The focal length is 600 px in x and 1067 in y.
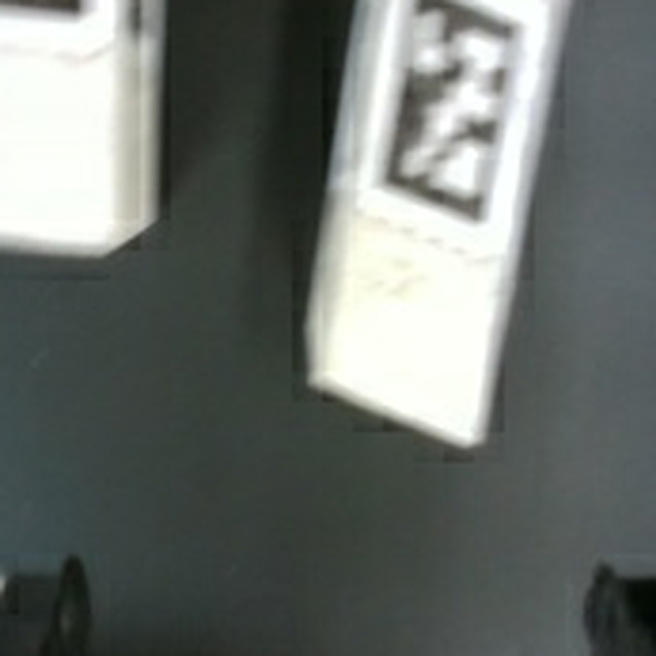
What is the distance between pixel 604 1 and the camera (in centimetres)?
13.6

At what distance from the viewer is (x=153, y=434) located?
0.443 ft

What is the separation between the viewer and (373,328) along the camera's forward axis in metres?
0.106

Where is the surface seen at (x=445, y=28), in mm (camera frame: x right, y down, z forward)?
(20, -29, 103)

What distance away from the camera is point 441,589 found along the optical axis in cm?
14.5

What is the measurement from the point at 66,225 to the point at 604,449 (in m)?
0.122

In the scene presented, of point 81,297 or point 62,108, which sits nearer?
point 62,108

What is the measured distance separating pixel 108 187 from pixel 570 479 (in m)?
0.110

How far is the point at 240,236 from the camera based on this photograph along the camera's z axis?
0.436 feet

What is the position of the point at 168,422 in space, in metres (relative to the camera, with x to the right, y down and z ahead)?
(-0.036, 0.012, 0.135)

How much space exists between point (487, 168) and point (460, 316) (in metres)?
0.015

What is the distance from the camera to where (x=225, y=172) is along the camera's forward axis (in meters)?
0.131

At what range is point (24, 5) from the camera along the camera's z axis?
0.097 metres

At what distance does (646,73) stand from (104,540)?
5.37 inches

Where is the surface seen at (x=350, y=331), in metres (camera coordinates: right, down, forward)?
(0.004, 0.000, 0.106)

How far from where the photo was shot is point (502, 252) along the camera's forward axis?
0.107 m

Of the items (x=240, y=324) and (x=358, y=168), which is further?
(x=240, y=324)

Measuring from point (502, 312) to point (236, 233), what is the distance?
0.062m

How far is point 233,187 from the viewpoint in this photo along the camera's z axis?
132mm
